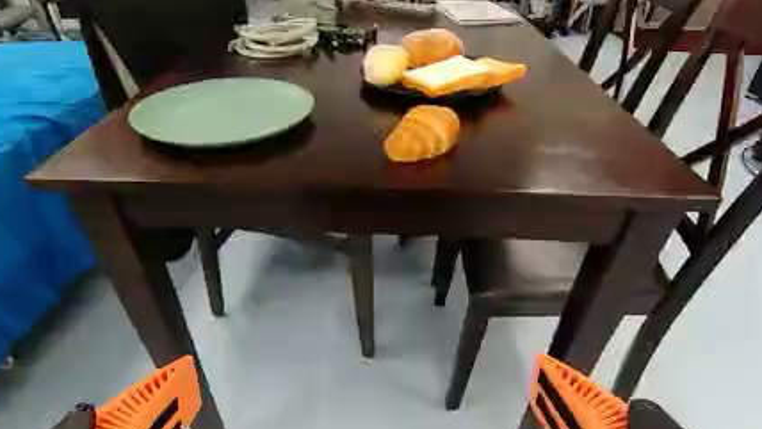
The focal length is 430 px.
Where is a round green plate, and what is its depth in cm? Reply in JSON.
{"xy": [212, 113], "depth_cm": 62.8}
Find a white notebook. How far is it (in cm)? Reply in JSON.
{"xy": [470, 13], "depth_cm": 117.7}
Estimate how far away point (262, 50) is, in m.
0.86
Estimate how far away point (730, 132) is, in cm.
77.8
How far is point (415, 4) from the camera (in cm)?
131.6
